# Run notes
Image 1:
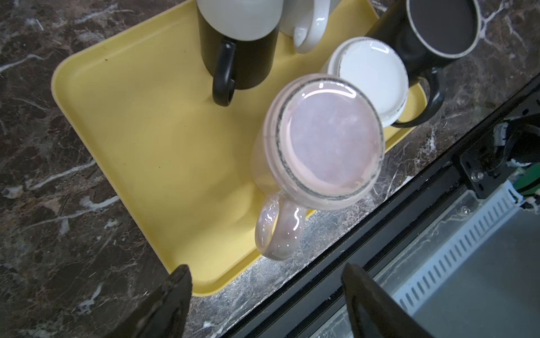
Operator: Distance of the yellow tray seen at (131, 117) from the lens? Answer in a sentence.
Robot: From where the picture was taken, the yellow tray seen at (131, 117) is about 0.206 m away.
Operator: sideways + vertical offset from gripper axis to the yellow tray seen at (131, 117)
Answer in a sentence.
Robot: To aim the arm at the yellow tray seen at (131, 117), jog it 0.146 m to the left and 0.043 m up.
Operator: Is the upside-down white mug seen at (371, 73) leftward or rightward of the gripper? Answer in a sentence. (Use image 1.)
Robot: Relative to my fingers, the upside-down white mug seen at (371, 73) is on my right.
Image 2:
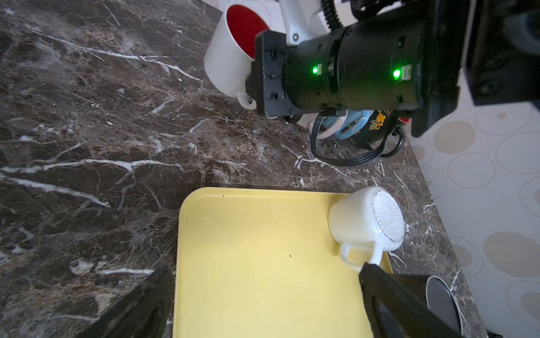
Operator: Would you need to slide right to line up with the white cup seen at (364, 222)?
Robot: yes
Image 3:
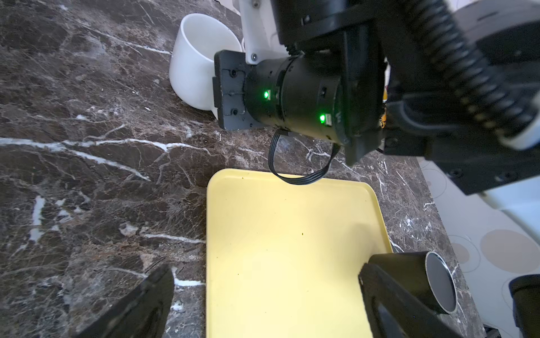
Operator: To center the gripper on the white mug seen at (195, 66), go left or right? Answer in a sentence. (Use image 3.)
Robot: For alignment with the white mug seen at (195, 66), the direction of travel is left.
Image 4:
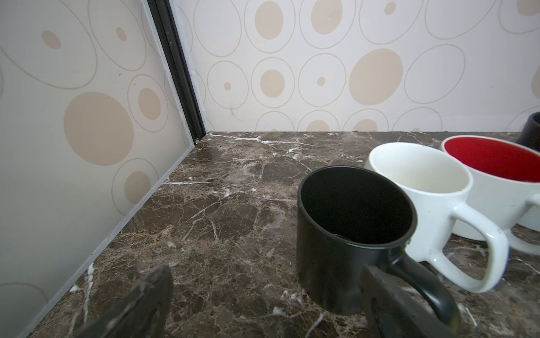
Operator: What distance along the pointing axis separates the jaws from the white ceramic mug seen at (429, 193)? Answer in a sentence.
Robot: To be level with the white ceramic mug seen at (429, 193), the gripper must still advance 0.065 m.
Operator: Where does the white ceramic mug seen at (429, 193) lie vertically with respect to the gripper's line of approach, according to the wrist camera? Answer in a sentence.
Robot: For the arm to point straight at the white ceramic mug seen at (429, 193), its up/down shift in the gripper's own frame is 0.003 m up.
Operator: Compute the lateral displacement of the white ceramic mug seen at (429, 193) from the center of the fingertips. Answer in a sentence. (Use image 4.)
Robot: The lateral shift required before the jaws line up with the white ceramic mug seen at (429, 193) is 0.132 m to the right.
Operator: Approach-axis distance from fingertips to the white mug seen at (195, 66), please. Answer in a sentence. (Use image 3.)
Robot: The forward offset of the white mug seen at (195, 66) from the gripper's fingertips along the tool axis is 0.209 m.
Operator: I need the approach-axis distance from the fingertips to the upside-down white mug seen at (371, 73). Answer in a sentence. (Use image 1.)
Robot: For the fingertips to be even with the upside-down white mug seen at (371, 73), the arm must advance 0.124 m.
